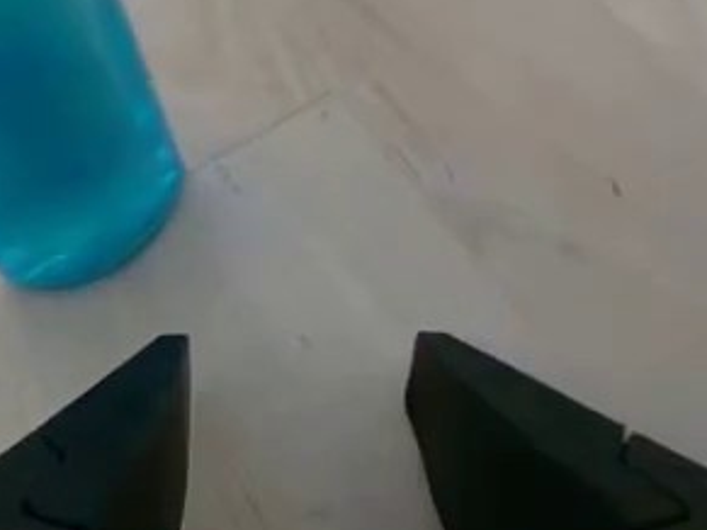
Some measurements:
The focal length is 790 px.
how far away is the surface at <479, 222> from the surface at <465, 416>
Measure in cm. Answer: Roughly 3.8 cm.
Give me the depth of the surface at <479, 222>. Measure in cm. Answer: That's 12.2 cm.
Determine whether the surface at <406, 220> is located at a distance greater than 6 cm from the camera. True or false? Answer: true
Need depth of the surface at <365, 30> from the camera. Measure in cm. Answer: About 13.9 cm from the camera.
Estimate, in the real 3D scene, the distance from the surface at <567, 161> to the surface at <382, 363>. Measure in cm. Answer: Roughly 4.2 cm in a straight line.
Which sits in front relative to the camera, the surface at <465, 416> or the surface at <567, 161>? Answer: The nearer one is the surface at <465, 416>.
